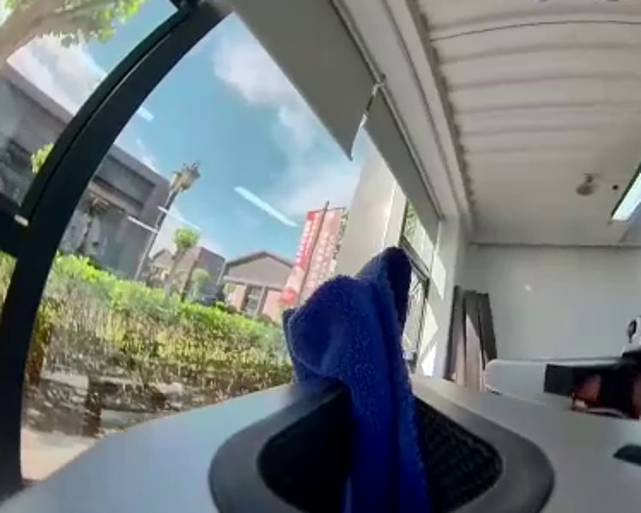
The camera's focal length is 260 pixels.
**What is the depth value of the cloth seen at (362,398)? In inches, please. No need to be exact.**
3 inches

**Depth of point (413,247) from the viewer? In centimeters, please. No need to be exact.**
223 centimeters

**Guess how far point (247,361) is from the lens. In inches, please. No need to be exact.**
40 inches

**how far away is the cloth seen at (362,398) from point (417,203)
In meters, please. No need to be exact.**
2.18 meters

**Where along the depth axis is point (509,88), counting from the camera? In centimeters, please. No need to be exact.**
135 centimeters

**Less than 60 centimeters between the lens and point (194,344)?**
no

